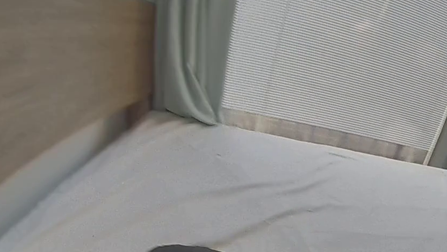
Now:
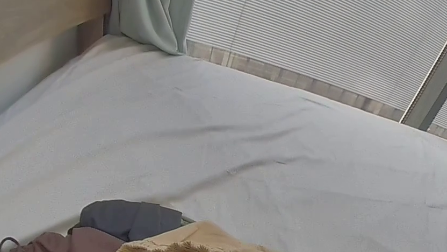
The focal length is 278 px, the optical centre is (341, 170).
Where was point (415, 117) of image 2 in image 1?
[439, 156]
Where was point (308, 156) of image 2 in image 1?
[335, 204]
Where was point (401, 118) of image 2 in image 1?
[426, 159]
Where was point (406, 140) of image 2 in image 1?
[429, 180]
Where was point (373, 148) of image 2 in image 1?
[396, 191]
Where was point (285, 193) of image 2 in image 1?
[314, 236]
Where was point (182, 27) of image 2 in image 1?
[217, 99]
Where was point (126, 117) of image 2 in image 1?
[177, 180]
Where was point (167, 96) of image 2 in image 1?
[209, 162]
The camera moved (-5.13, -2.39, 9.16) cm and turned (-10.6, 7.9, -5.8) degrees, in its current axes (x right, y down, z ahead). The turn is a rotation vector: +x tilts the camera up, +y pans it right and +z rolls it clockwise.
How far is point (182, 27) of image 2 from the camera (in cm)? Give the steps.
In image 1: (217, 99)
Lens distortion: too large to triangulate
Depth by eye ≈ 92.2 cm
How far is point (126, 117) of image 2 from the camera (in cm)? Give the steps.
In image 1: (177, 180)
Lens distortion: too large to triangulate
Depth by eye ≈ 54.3 cm
